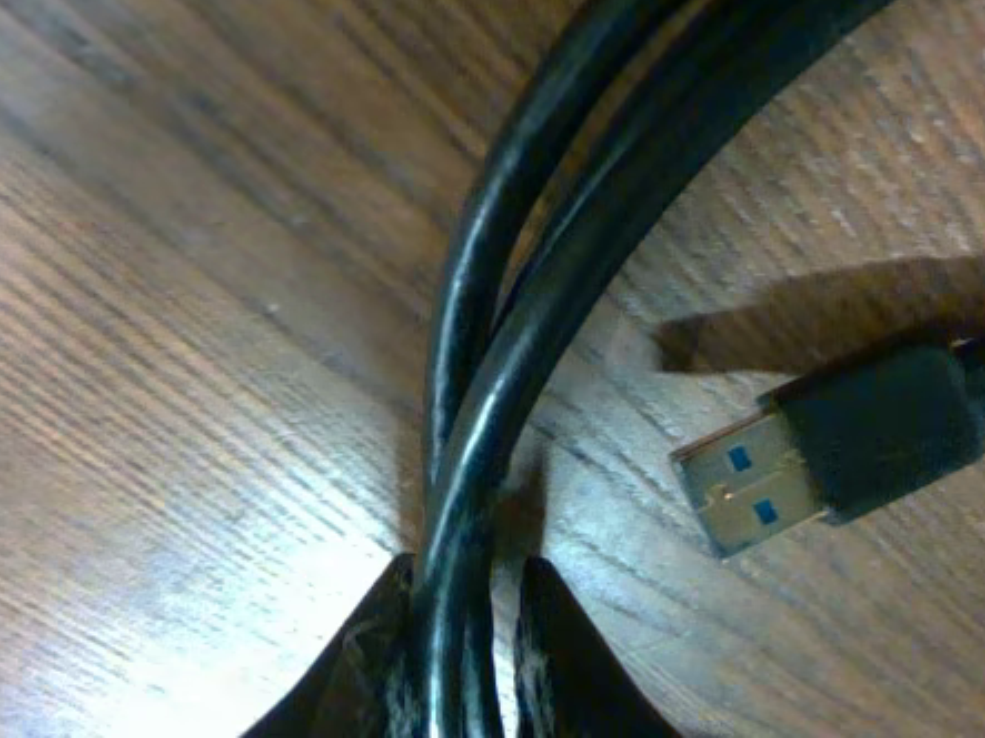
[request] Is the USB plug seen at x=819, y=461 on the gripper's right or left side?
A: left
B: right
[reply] B: right
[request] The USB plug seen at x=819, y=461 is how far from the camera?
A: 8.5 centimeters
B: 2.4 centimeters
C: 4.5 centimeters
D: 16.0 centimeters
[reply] A: 8.5 centimeters
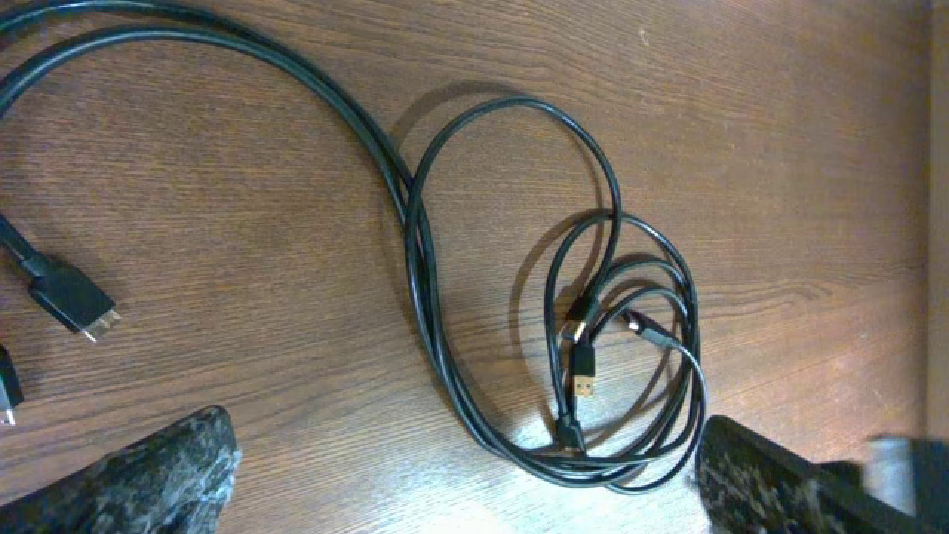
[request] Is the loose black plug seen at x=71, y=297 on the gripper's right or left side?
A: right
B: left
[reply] B: left
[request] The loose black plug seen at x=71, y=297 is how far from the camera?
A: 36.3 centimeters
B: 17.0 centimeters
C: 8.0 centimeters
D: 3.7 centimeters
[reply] B: 17.0 centimeters
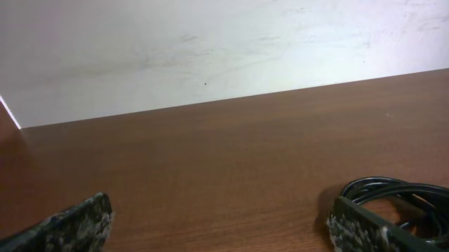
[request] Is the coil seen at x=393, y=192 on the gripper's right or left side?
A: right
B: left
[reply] A: right
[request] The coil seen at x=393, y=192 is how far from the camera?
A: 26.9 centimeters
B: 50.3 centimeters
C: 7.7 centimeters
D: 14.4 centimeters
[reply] A: 26.9 centimeters
